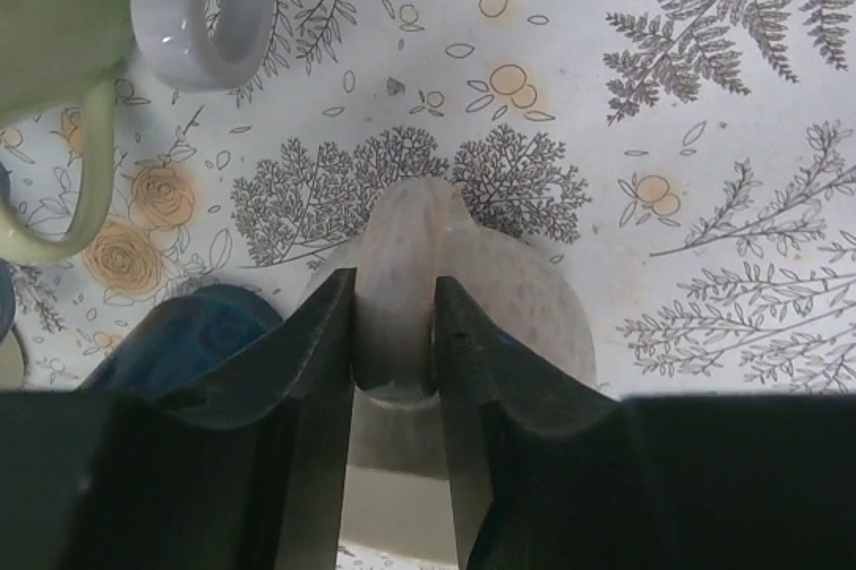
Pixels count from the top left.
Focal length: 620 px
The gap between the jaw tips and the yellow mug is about 11.2 cm.
